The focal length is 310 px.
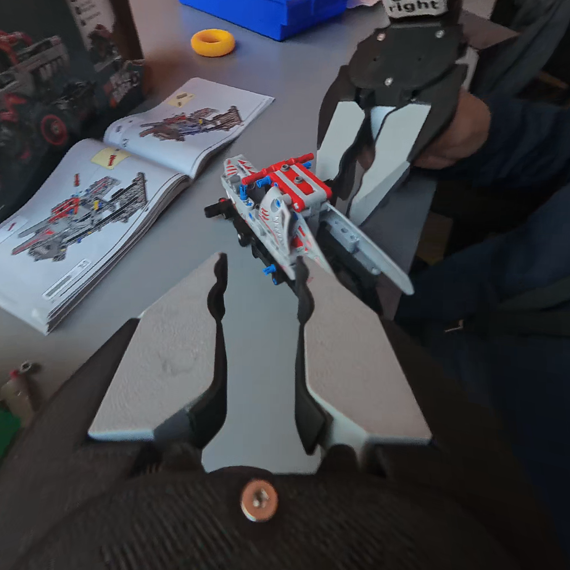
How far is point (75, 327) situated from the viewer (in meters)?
0.229

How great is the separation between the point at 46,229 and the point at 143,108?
8.73 inches

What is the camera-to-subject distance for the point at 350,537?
0.153 ft

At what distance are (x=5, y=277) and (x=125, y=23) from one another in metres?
0.394

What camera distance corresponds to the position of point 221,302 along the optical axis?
111mm

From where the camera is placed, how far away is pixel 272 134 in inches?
14.80

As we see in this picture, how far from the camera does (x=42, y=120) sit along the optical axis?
282mm

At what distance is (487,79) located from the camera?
99.0 centimetres

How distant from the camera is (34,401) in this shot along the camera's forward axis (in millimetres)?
198

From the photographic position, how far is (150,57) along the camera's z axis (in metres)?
0.468

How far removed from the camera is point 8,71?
24.4cm

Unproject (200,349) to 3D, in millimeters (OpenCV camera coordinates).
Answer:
(-23, 18, 82)

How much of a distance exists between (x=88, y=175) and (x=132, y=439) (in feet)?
1.059

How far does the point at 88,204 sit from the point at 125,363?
27.6 centimetres

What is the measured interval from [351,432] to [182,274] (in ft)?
0.739

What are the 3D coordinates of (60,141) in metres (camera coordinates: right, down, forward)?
(-0.238, -0.150, 0.305)

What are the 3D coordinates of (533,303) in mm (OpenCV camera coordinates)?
(167, 13, 223)

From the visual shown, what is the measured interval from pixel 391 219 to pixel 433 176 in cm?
8.6
